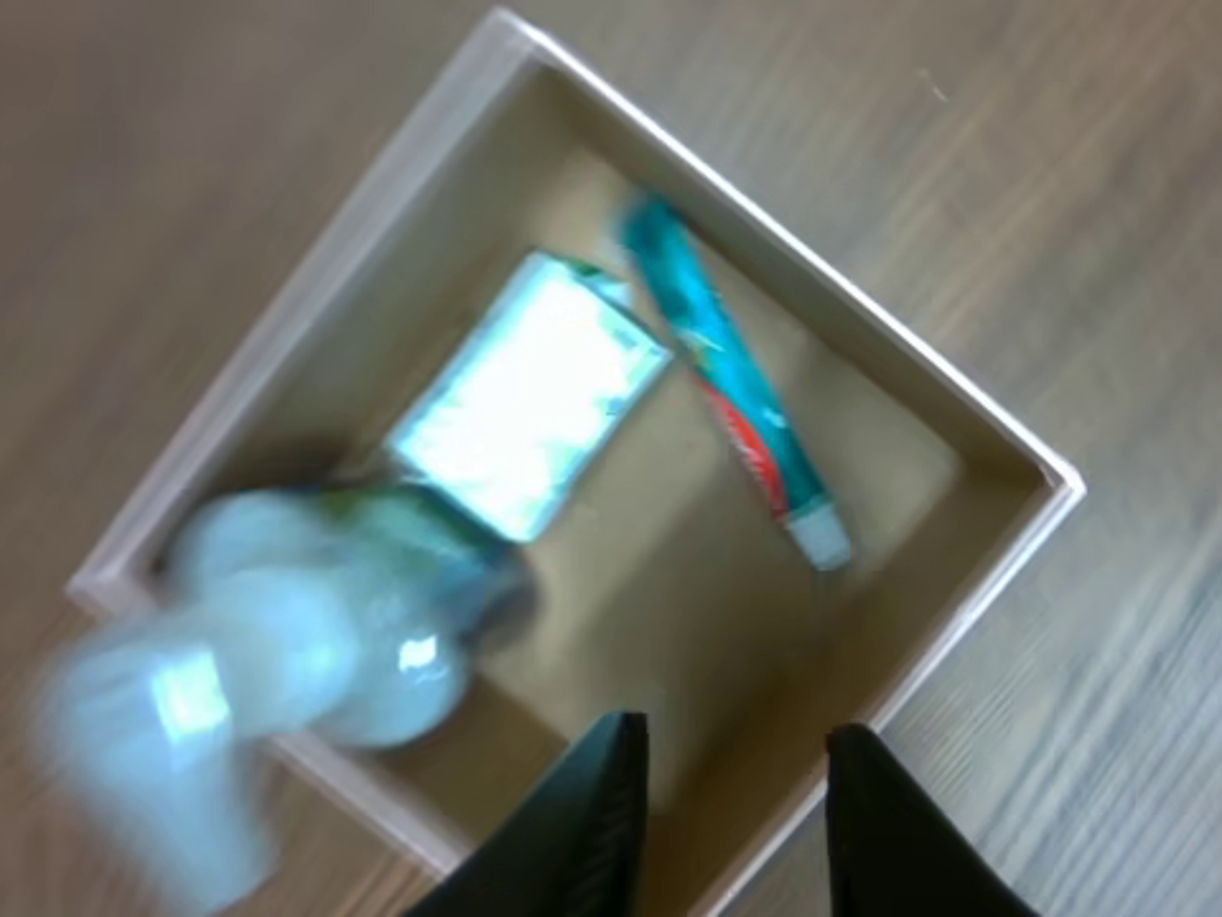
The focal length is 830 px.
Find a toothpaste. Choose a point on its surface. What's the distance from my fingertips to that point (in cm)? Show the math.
Where the fingertips would meet: at (723, 754), depth ~ 9.5 cm
Toothpaste: at (742, 396), depth ~ 28.6 cm
Forward = object depth - fingertip depth = 28.6 - 9.5 = 19.1 cm
Right of the fingertips ~ 0.4 cm
Down from the fingertips ~ -5.6 cm
Distance = sqrt(forward**2 + right**2 + down**2) = sqrt(19.1**2 + 0.4**2 + (-5.6)**2) = 19.9 cm
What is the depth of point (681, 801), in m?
0.316
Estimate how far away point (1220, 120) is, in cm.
29.9
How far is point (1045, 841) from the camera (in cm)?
32.1
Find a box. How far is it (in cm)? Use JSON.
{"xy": [691, 627], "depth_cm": 31.6}
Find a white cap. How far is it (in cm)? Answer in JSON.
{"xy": [815, 531], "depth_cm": 29.5}
